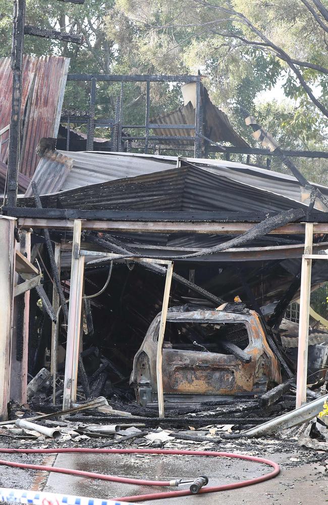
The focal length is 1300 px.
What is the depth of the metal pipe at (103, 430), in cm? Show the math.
Opposite edges: (85, 430), (120, 429)
True size ≈ 40.7 cm
Apparent size = √((120 - 85)² + (430 - 429)²) = 35 px
Distance = focal length · true size / apparent size = 1300 · 40.7 / 35 = 1511.7 cm
